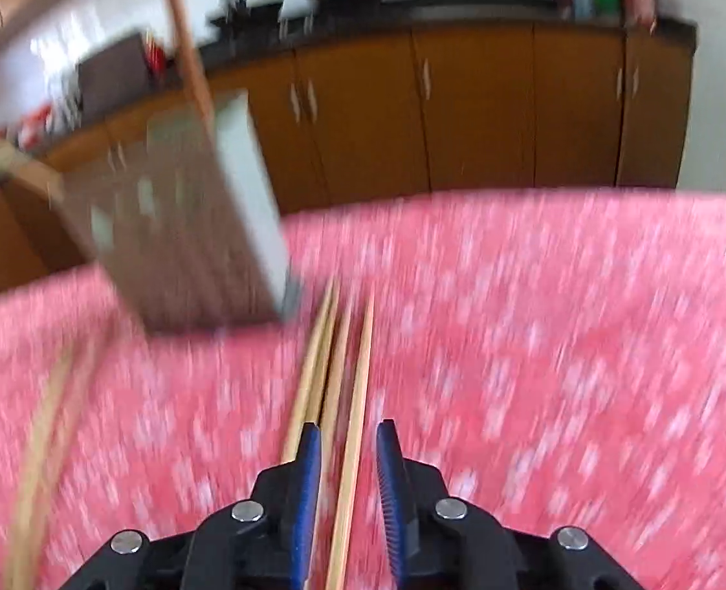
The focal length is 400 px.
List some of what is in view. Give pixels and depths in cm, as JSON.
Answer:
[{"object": "tablecloth", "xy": [577, 399], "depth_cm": 19.2}, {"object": "holder", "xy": [195, 218], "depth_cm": 21.5}]

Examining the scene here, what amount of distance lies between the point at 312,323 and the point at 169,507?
0.15m

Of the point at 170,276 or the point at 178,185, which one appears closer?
the point at 178,185

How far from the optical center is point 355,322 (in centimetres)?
26.4

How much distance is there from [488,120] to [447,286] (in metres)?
1.25

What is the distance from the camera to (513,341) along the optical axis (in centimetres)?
23.2

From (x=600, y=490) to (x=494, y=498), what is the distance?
0.06m

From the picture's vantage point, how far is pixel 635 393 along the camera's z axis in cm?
18.6

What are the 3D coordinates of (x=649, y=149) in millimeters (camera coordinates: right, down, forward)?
(1200, -642, 1279)

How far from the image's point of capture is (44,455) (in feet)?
0.68

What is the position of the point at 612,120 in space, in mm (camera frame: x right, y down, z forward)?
(963, -702, 1223)

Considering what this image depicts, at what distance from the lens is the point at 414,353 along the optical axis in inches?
9.34

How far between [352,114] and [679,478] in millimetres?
1362

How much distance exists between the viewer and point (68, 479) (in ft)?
0.63

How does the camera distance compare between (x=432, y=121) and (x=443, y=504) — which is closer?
(x=443, y=504)

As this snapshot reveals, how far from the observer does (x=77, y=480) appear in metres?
0.19

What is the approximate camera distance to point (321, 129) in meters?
1.31

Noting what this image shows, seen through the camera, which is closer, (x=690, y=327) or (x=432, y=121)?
(x=690, y=327)
